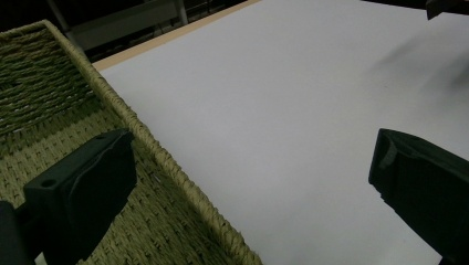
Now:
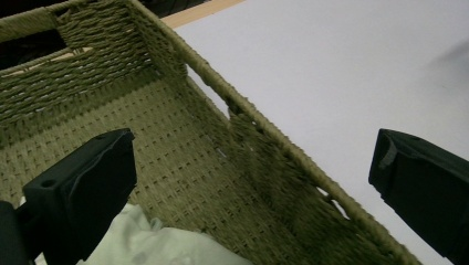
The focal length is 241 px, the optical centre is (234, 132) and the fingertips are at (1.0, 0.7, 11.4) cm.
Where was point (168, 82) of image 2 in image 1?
[110, 111]
